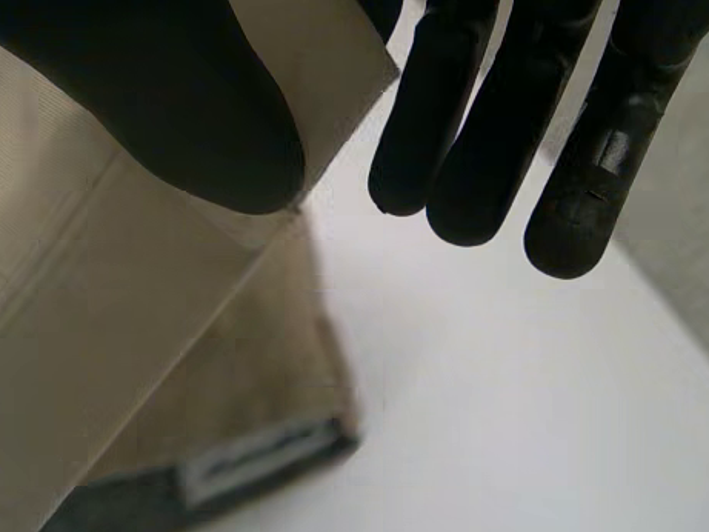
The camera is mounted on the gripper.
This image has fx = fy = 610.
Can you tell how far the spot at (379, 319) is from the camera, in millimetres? approximately 353 millimetres
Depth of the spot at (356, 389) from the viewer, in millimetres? approximately 314 millimetres
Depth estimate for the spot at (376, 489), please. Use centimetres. approximately 28.9 centimetres
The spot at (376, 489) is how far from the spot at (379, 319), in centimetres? approximately 9.9 centimetres
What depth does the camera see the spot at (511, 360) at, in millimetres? approximately 409 millimetres
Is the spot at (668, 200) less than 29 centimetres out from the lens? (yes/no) no
